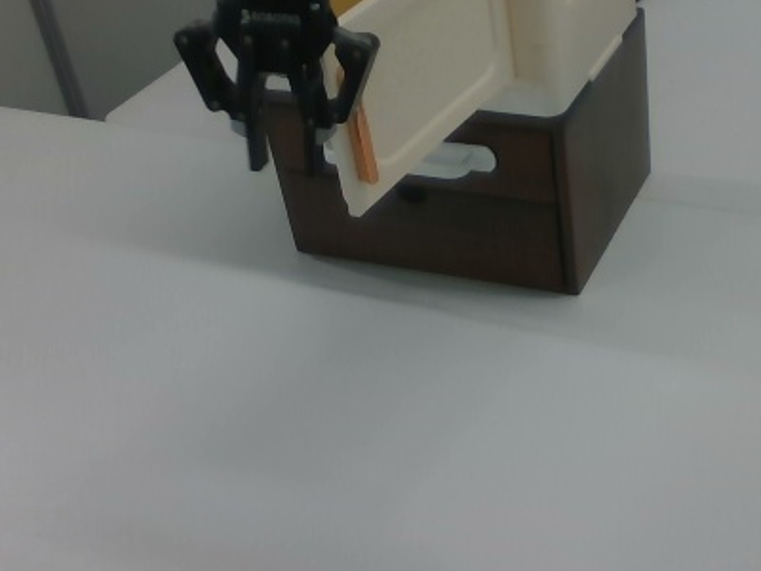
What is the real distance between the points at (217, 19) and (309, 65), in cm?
6.8
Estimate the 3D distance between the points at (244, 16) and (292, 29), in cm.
3.3
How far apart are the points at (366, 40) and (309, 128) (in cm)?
7.5
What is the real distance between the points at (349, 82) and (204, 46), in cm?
10.4
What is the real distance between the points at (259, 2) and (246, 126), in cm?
10.4
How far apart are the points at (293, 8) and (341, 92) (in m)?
0.06
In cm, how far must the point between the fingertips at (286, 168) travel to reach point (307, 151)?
3.0
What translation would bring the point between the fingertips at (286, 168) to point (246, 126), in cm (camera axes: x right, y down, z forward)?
-2.5, -2.8, -2.0
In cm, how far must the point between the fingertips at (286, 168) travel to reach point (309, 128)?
4.4
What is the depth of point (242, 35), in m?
0.76
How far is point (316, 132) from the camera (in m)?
0.80
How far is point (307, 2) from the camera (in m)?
0.75
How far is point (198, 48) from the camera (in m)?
0.78
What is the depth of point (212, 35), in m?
0.78
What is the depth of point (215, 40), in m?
0.79
